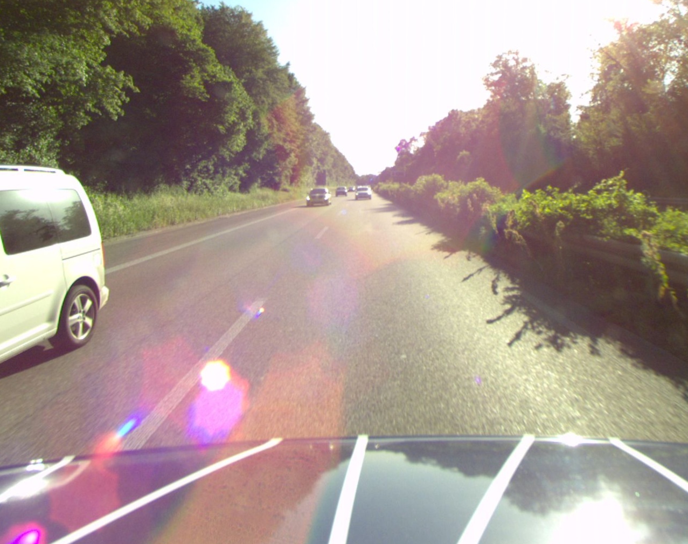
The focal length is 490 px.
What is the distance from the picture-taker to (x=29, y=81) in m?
14.7

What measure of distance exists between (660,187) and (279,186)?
142 feet

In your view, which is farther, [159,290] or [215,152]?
[215,152]

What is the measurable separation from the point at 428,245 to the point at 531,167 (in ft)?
158

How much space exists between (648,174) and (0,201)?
36326 millimetres

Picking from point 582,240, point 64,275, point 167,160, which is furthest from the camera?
point 167,160

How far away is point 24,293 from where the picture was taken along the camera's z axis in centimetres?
437

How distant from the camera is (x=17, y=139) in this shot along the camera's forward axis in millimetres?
17023

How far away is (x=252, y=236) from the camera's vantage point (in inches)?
667

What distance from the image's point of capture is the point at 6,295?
13.6ft

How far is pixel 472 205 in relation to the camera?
13.6 meters

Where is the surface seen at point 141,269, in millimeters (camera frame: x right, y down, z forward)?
(-4267, -99, 10744)

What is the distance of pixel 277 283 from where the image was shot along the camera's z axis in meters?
8.86

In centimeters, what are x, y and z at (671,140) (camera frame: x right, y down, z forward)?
(1914, -754, 2694)

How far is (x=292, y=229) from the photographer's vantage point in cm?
1883

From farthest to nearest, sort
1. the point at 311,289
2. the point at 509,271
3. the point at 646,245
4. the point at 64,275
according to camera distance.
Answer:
the point at 509,271
the point at 311,289
the point at 646,245
the point at 64,275

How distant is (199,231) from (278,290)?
12312mm

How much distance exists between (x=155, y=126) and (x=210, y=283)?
853 inches

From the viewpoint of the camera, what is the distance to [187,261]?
38.6 feet

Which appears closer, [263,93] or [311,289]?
[311,289]

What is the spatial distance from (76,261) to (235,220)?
20123mm

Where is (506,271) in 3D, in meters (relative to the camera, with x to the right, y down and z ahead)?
(3.04, -0.04, 9.14)

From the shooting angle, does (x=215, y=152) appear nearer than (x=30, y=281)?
No
